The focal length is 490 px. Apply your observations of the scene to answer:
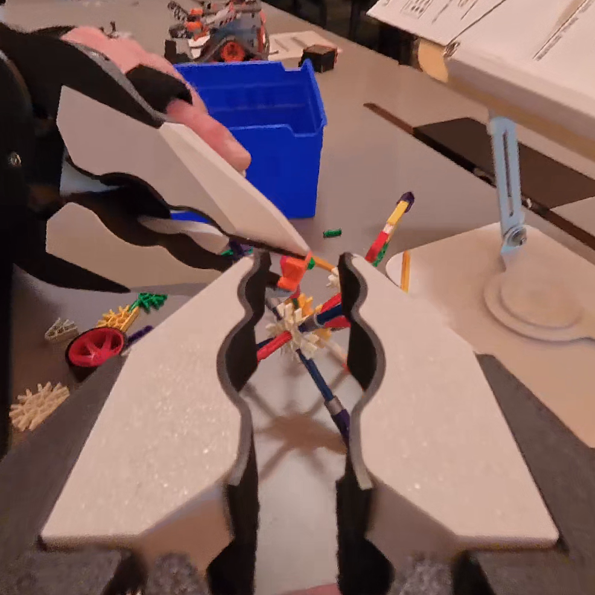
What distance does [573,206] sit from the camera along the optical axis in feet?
1.68

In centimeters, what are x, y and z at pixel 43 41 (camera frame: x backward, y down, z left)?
(-17.2, -8.8, 8.8)

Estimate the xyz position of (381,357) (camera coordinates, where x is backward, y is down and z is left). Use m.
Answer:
(-0.094, 0.012, -0.016)

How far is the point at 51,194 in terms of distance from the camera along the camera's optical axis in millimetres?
198

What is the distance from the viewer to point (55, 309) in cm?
41.1

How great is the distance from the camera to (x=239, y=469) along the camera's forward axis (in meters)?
0.07

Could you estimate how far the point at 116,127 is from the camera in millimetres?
172

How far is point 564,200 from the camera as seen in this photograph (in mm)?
522

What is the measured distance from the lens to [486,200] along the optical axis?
1.729ft

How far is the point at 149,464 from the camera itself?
72 millimetres

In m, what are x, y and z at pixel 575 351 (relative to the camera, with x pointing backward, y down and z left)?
(-0.349, 0.040, -0.202)

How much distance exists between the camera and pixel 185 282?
17.9 cm
